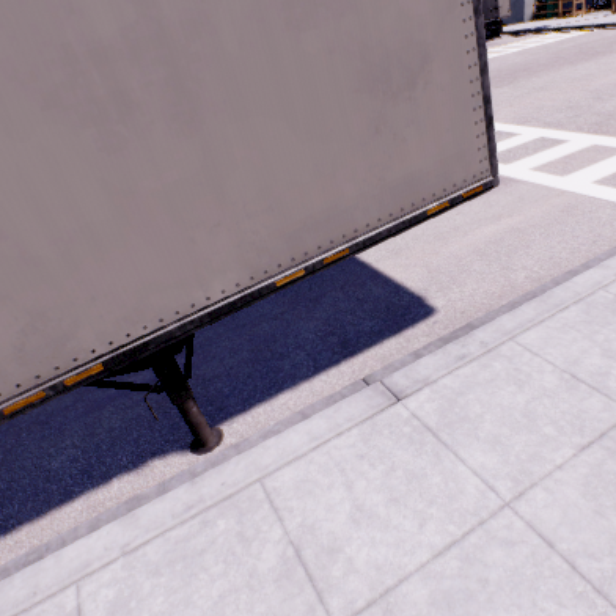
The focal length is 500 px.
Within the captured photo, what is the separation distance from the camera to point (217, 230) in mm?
3773

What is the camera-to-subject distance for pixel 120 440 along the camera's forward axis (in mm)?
5100

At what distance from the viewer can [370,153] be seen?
401 cm

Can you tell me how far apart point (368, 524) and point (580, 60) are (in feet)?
70.0

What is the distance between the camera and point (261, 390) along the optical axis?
17.1ft

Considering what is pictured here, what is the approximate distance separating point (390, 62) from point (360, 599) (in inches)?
145

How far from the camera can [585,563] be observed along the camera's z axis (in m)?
2.70

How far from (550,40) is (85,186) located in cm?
3011

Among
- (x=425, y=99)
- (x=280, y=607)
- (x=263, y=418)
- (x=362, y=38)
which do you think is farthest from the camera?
(x=263, y=418)

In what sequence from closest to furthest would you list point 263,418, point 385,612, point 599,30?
point 385,612, point 263,418, point 599,30

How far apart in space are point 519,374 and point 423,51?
2.77 m

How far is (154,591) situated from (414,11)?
439 centimetres

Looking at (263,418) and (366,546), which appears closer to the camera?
(366,546)

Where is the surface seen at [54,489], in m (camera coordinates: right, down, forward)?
(-2.13, 1.55, 4.76)

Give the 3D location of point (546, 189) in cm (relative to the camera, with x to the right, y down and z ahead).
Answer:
(406, -202, 797)

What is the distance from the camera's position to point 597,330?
428cm

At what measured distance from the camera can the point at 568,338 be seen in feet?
14.1

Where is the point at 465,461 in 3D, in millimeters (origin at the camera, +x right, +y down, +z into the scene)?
(1134, 1082, 3493)

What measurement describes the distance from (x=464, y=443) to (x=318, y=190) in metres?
2.23

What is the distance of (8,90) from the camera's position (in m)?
3.00

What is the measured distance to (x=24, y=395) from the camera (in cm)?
370

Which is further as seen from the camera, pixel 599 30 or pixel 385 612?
pixel 599 30

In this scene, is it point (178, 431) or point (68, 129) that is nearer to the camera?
point (68, 129)
